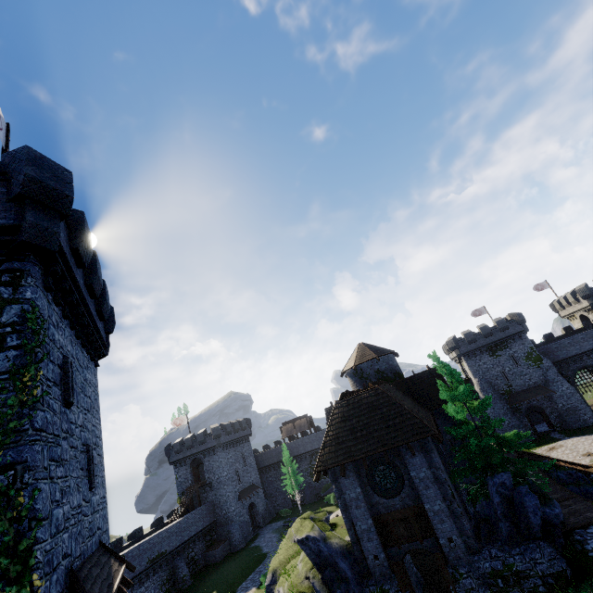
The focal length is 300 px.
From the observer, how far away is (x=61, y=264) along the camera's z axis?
949 cm

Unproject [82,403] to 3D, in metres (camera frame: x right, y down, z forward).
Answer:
(-8.38, 4.20, 11.64)

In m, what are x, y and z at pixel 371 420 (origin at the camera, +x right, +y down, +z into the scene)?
(4.38, 7.27, 17.42)

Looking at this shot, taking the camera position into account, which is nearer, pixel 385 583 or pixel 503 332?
pixel 385 583

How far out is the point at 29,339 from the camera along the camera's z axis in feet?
24.7

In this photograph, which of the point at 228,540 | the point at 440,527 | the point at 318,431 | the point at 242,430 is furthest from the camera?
the point at 318,431

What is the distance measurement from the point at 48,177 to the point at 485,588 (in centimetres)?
2338

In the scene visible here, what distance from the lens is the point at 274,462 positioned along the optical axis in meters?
58.2

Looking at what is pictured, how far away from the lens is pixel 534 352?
45375 mm

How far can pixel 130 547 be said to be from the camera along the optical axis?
37.0 metres

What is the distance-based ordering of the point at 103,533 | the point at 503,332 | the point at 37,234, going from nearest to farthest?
the point at 37,234 < the point at 103,533 < the point at 503,332

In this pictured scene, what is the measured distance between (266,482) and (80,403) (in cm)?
5731

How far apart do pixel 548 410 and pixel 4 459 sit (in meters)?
57.9

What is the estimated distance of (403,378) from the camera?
29.7 m

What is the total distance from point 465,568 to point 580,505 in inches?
299

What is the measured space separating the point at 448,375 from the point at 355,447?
7415 millimetres

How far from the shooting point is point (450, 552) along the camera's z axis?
14.1 meters

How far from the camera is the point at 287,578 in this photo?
1745 centimetres

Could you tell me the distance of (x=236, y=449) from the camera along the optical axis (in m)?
52.3

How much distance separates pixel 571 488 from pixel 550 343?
137ft

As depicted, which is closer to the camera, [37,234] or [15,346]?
[15,346]

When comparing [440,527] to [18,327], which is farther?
[440,527]

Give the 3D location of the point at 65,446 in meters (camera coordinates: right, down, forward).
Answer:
(-6.80, 4.40, 8.72)
